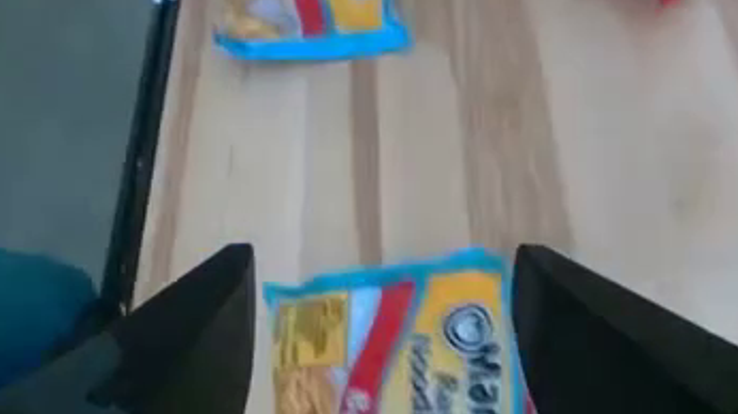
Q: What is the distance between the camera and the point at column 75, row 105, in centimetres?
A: 152.3 cm.
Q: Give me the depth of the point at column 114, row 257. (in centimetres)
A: 38.1 cm.
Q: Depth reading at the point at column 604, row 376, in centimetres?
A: 8.1 cm.
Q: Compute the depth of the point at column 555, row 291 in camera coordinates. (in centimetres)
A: 9.1 cm.
